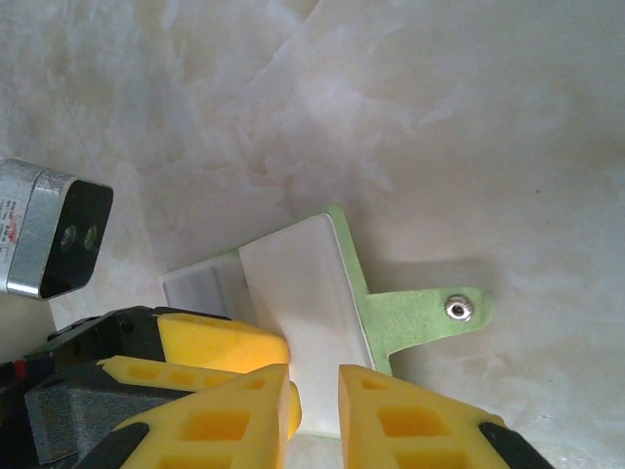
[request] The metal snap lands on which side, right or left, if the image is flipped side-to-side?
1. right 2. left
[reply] 2.
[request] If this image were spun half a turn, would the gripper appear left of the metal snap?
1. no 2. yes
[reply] 1.
